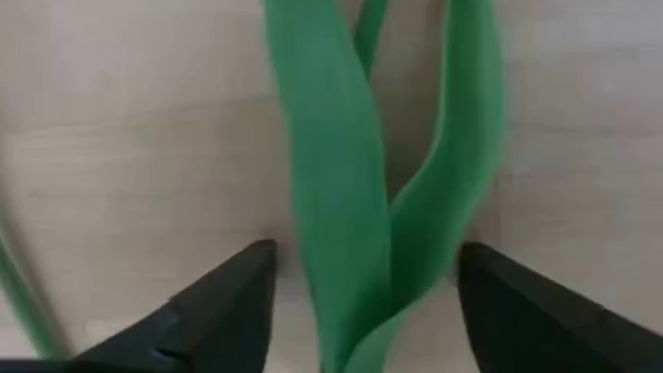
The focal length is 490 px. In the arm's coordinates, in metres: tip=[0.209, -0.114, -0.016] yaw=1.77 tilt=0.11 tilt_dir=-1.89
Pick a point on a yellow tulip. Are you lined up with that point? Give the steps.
Yellow tulip: at (361, 187)
Where the gripper would land: (372, 258)
Gap right in the picture ≈ -0.003 m
Gap up in the picture ≈ 0.022 m
Picture right, in the arm's axes = (cos(yaw), sin(yaw)) = (cos(1.77), sin(1.77)) = (-0.198, 0.980)
Picture up, in the arm's axes = (-sin(yaw), cos(yaw)) = (-0.980, -0.198)
Move = gap right × picture right + gap up × picture up = -0.003 × (-0.198, 0.980) + 0.022 × (-0.980, -0.198) = (-0.021, -0.007) m
Target = tip + move = (0.209, -0.114) + (-0.021, -0.007) = (0.188, -0.121) m
Length of the move = √((-0.021)² + (-0.007)²) = 0.022 m
Lined up (within 0.02 m)? 0.022 ≥ 0.02, so no
